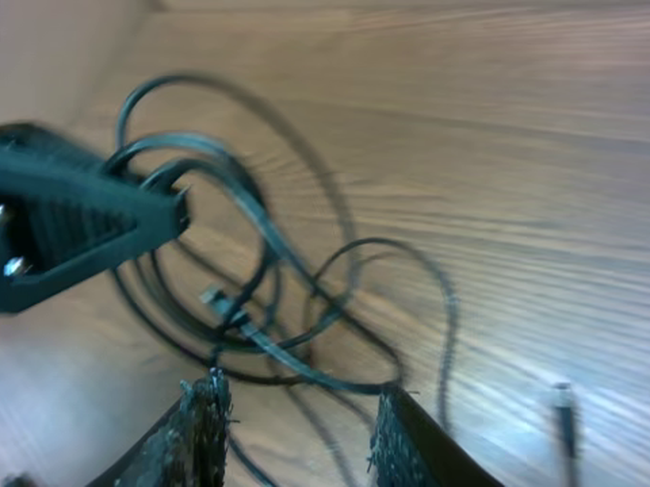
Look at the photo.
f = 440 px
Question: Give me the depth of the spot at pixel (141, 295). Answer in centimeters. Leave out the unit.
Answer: 56.0

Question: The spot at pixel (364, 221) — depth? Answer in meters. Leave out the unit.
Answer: 0.470

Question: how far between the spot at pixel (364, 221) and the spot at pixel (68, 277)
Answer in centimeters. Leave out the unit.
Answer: 33.9

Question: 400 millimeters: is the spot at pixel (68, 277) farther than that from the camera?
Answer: no

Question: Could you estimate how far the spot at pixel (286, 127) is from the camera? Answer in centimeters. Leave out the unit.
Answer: 57.7

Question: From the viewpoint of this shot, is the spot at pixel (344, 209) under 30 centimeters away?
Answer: no

